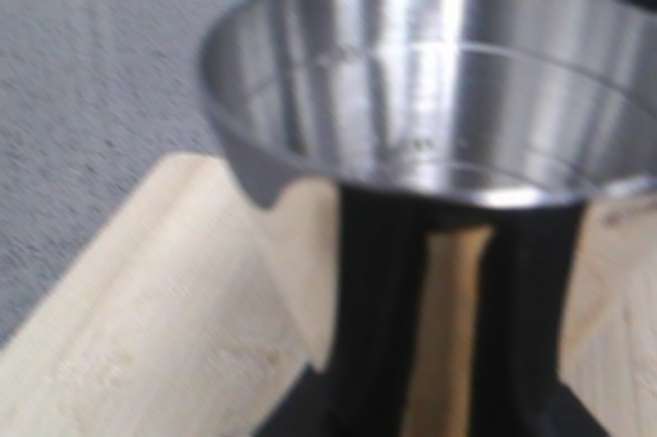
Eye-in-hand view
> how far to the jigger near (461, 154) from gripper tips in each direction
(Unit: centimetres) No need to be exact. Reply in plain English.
The hand-frame displacement from the fingertips to the jigger near (461, 154) is 0cm to the right, 4cm up and 1cm back.
